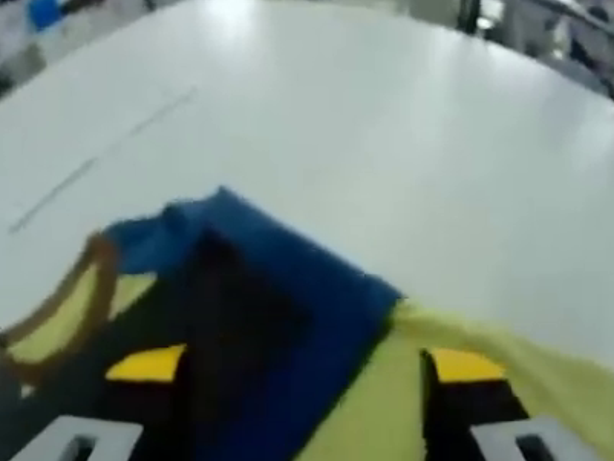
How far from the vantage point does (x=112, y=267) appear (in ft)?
0.652

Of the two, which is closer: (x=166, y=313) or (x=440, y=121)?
(x=166, y=313)

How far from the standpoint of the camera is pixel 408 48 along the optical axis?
1.398 ft

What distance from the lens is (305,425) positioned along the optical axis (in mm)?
141

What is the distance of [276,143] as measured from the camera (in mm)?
284

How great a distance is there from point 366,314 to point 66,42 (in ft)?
7.394

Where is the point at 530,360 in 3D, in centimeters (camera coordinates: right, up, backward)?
(13.2, -7.9, -14.8)

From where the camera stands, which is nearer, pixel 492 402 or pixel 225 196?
pixel 492 402

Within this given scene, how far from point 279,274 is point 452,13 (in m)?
2.131

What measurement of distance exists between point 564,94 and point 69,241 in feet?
2.177

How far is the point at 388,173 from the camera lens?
0.253m

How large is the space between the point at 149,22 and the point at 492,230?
88.4cm

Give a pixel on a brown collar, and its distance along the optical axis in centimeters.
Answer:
(69,300), 18.2 centimeters

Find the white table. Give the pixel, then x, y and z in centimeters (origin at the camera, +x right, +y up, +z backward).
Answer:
(383,118), at (7.6, 11.0, -30.3)

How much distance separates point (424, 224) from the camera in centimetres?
22.1

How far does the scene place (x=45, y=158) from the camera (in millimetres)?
298

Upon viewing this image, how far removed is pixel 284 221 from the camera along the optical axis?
0.227m

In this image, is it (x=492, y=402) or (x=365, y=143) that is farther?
(x=365, y=143)

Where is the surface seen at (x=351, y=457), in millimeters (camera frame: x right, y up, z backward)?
(22, -112, -131)
